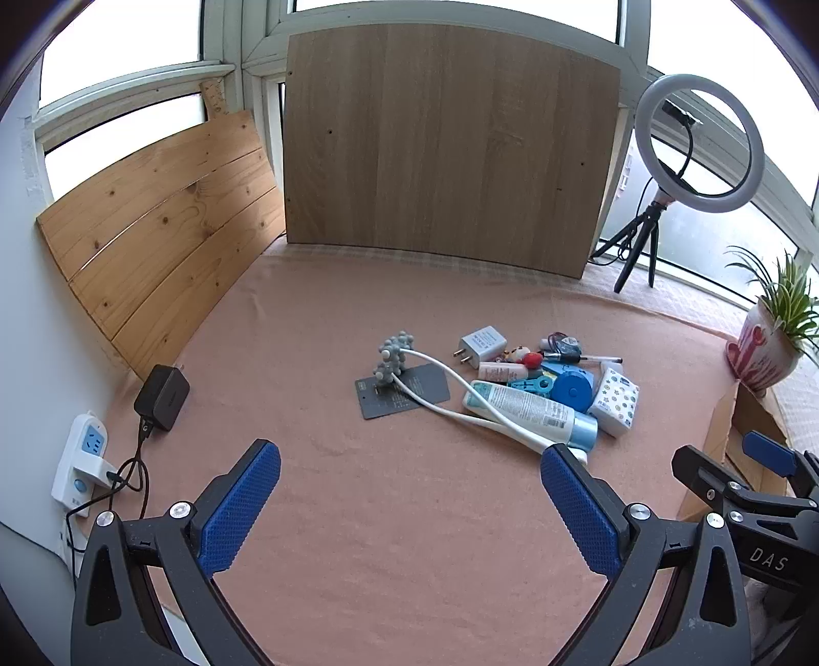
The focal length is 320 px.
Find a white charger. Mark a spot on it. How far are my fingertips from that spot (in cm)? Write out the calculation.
Where the fingertips would meet: pixel (410, 430), depth ≈ 13.1 cm
White charger: pixel (481, 345), depth ≈ 35.0 cm
Forward = object depth - fingertip depth = 35.0 - 13.1 = 21.9 cm
Right of the fingertips ≈ 8.0 cm
Down from the fingertips ≈ -3.8 cm
Distance = sqrt(forward^2 + right^2 + down^2) = sqrt(21.9^2 + 8.0^2 + (-3.8)^2) = 23.6 cm
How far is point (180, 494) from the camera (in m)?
0.224
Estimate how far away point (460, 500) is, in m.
0.253
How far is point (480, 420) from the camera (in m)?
0.296
